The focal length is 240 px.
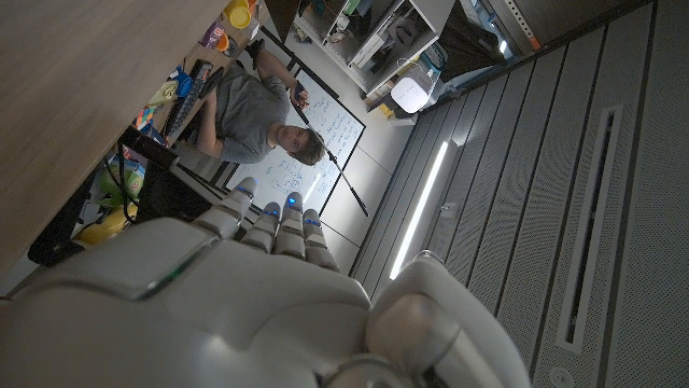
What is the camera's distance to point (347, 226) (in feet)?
7.45

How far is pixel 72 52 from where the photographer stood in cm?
21.5

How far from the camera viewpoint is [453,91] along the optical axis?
2082 mm

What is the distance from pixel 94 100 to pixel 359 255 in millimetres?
2176

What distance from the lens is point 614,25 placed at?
48.04 inches

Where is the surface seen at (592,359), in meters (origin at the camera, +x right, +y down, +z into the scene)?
(0.834, 0.486, 0.788)

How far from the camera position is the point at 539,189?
1.16 metres

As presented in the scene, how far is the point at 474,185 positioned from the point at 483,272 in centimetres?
52.9

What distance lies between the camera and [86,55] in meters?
0.23

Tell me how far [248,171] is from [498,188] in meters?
1.57

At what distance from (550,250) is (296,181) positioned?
1.46 meters

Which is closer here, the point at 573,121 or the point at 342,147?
the point at 573,121

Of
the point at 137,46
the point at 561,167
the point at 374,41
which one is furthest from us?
the point at 374,41

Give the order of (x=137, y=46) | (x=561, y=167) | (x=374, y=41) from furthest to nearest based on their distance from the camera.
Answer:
1. (x=374, y=41)
2. (x=561, y=167)
3. (x=137, y=46)

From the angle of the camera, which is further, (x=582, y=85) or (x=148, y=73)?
(x=582, y=85)

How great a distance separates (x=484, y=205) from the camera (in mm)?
1405

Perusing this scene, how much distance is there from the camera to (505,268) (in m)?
1.15

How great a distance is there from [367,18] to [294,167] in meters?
1.16

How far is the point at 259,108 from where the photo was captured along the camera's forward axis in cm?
123.7

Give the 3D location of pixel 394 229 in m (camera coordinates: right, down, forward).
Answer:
(0.465, 0.228, 2.022)

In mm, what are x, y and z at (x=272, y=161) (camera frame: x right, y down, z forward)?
(-470, -252, 1674)

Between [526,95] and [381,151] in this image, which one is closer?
[526,95]

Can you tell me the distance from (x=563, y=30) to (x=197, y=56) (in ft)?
6.41
